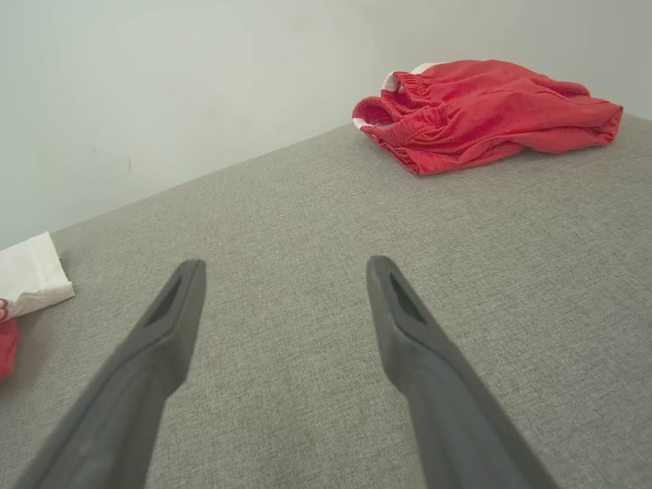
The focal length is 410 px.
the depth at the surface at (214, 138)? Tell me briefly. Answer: 59.0 cm or so.
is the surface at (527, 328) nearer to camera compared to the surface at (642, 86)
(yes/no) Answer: yes
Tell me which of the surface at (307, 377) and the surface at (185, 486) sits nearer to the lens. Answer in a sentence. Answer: Pretty sure it's the surface at (185, 486).
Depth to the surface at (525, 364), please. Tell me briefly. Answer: Close to 17.2 cm.
